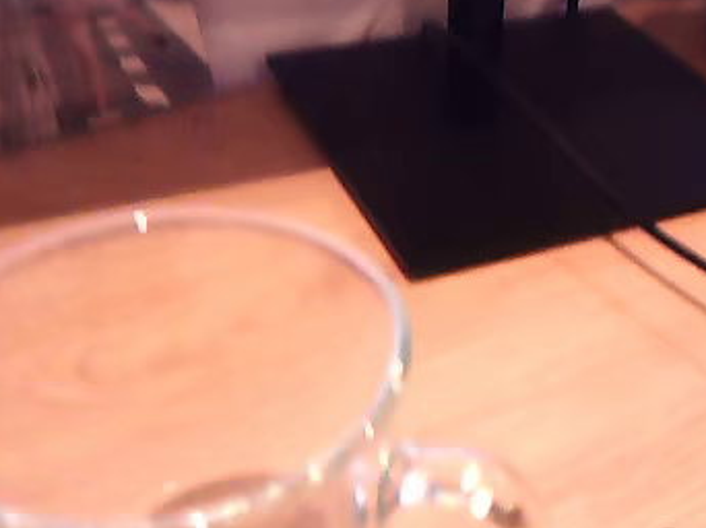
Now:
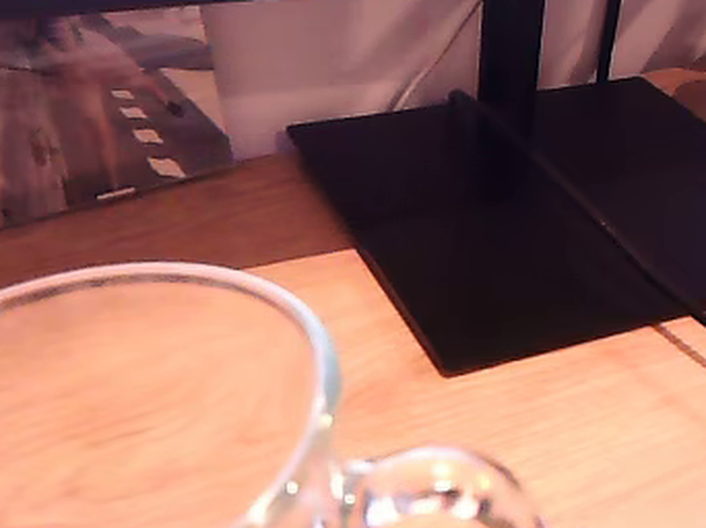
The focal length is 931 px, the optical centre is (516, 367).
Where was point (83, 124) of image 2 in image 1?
[73, 54]
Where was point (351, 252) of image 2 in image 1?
[327, 172]
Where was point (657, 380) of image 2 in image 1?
[606, 285]
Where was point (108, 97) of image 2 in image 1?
[95, 28]
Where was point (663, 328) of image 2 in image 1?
[615, 240]
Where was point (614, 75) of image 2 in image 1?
[583, 5]
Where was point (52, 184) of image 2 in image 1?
[45, 111]
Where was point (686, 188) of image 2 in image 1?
[644, 112]
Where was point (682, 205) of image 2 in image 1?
[639, 127]
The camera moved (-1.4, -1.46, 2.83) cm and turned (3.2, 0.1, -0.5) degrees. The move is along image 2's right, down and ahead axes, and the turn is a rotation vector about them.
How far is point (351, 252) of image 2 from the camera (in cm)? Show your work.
Match in image 1: (327, 172)
Lens distortion: small
With the camera's turn undone = (327, 172) rotated by (-3.2, -0.1, 0.5) degrees = (329, 224)
Parallax in y = 224 - 252 = -28 px
Pixels from centre = 224 - 367 = -143 px
Depth = (focal length · move down - pixels from centre · move ahead) / parallax = (931 · (-1.46) - (-143) · 2.83) / (-28) = (-1359.26 - (-404.69)) / (-28) = -954.57 / (-28) = 34.1 cm
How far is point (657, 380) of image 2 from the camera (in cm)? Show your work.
Match in image 1: (606, 285)
Lens distortion: small
With the camera's turn undone = (606, 285) rotated by (-3.2, -0.1, 0.5) degrees = (605, 338)
Parallax in x = 605 - 657 = -52 px
Pixels from centre = 605 - 516 = 89 px
Depth = (focal length · move right - pixels from centre · move ahead) / parallax = (931 · (-1.4) - 89 · 2.83) / (-52) = (-1303.4 - 251.87) / (-52) = -1555.27 / (-52) = 29.9 cm
